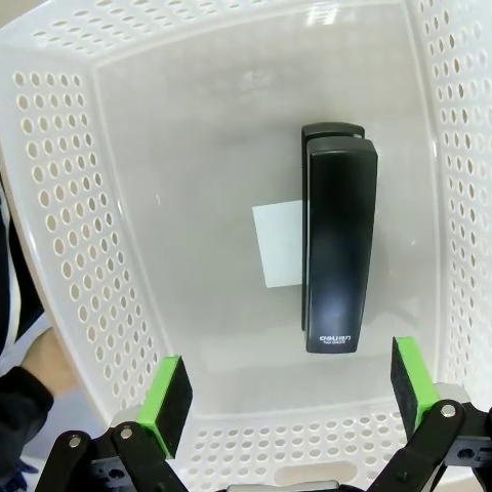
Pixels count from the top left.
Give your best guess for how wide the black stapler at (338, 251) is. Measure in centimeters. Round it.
Just about 3 centimeters.
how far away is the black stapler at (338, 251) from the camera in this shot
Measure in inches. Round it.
It's roughly 6 inches from the lens.
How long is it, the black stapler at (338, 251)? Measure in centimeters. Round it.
About 12 centimeters.
